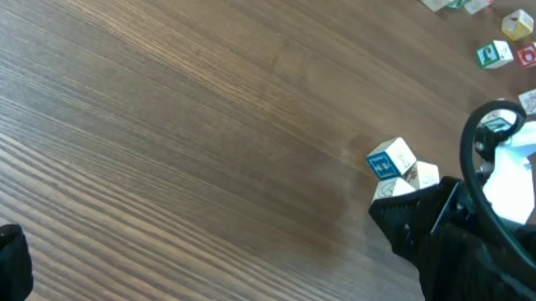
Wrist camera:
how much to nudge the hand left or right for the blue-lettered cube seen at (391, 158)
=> It comes to 155 mm to the right.
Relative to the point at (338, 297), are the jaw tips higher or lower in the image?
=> In the image, the jaw tips appear higher than the point at (338, 297).
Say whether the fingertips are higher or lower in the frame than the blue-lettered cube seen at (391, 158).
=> The fingertips are lower in the frame.
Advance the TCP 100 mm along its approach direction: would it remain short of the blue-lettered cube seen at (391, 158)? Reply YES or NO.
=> YES
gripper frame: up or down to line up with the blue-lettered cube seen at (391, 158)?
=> You'd move down.
